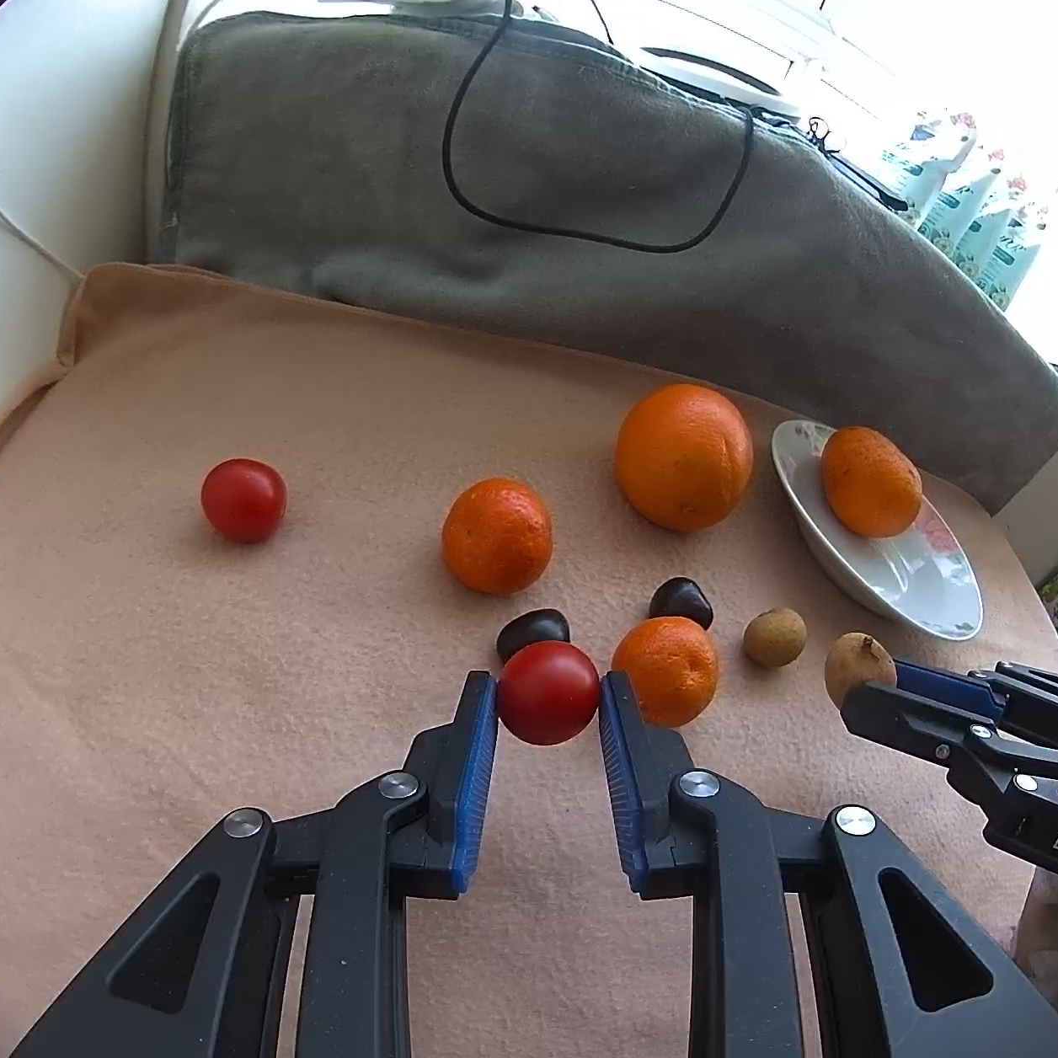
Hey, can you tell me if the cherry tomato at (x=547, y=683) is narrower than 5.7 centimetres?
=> yes
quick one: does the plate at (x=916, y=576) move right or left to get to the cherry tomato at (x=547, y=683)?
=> left
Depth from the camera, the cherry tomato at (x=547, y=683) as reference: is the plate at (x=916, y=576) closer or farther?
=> farther
